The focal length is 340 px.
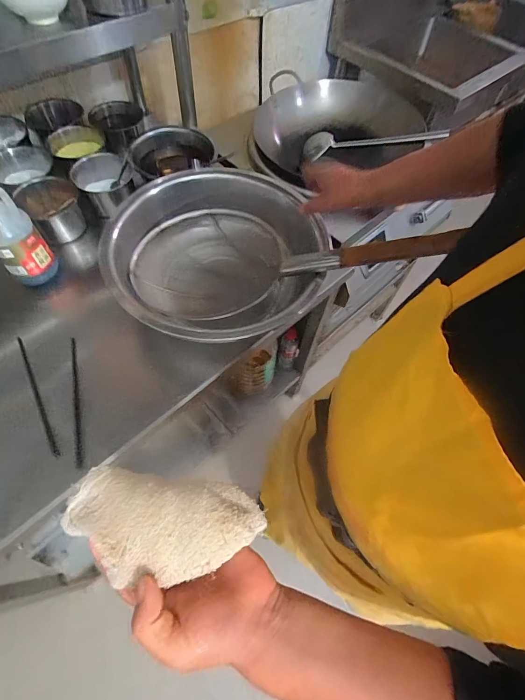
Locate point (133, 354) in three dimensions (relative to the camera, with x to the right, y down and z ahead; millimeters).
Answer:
(-304, 12, 800)

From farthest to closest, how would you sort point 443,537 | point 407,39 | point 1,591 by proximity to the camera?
point 407,39, point 1,591, point 443,537

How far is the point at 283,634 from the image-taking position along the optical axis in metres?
0.254

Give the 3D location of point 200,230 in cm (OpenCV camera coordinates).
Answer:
(-12.7, -24.6, 69.9)

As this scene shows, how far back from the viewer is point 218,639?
0.788 feet

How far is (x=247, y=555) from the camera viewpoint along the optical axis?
0.284 meters

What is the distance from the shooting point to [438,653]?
0.856 feet

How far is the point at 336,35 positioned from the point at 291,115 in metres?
0.654

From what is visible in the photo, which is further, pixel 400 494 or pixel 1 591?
pixel 1 591

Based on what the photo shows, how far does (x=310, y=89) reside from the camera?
0.923 m

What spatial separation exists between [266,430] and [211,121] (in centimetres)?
107.6

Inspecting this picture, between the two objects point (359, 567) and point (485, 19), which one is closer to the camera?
point (359, 567)

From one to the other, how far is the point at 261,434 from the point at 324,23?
1.451 meters

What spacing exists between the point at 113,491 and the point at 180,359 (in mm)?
573

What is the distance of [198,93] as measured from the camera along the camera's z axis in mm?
1064

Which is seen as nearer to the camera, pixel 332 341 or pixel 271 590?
pixel 271 590

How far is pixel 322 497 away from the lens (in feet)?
1.186

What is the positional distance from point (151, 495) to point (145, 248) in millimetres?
519

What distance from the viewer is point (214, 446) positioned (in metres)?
1.067

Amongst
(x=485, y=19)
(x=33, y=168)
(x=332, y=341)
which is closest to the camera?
(x=33, y=168)

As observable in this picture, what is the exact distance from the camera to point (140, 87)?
910mm

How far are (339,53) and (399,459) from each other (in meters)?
1.594

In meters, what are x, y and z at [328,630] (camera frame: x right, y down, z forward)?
(0.050, 0.213, 0.259)
